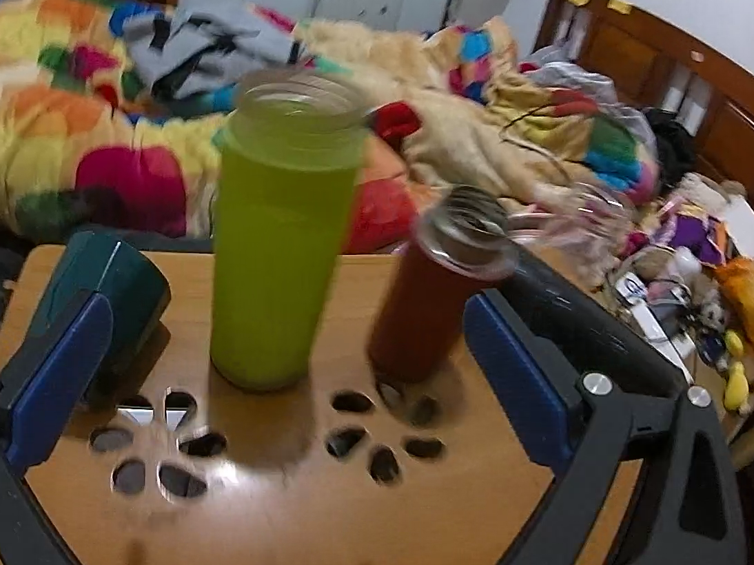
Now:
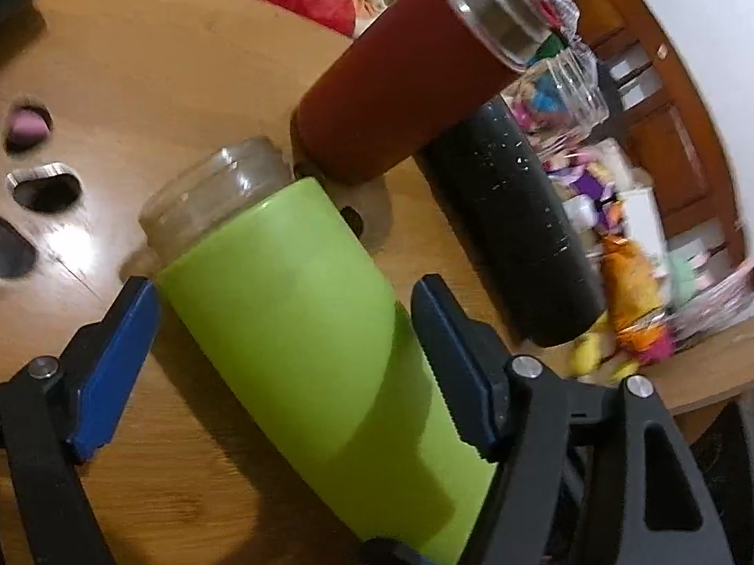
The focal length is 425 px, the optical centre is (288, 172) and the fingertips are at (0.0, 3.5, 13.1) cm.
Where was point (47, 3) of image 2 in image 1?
[167, 316]
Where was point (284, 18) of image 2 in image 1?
[345, 264]
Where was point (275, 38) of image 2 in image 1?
[338, 287]
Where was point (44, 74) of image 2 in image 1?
[180, 368]
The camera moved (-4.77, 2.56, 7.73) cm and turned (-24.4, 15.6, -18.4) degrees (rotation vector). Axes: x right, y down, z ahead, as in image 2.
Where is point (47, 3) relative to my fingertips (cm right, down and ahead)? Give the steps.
Same point in image 1: (167, 316)
Lens distortion: too large to triangulate
Depth ~ 17.2 cm
Right of the camera ~ -11.8 cm
Down from the camera ~ -8.3 cm
Offset = (right, down, depth) - fingertips = (-11.8, -8.3, 17.2) - (0.0, 3.5, 13.1) = (-11.8, -11.8, 4.1) cm
Is that point where the fingertips would close? no
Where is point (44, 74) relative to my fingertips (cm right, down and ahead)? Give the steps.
Same point in image 1: (180, 368)
Lens distortion: too large to triangulate
Depth ~ 15.7 cm
Right of the camera ~ -10.5 cm
Down from the camera ~ -4.2 cm
Offset = (right, down, depth) - fingertips = (-10.5, -4.2, 15.7) - (0.0, 3.5, 13.1) = (-10.5, -7.7, 2.6) cm
Is that point where the fingertips would close? no
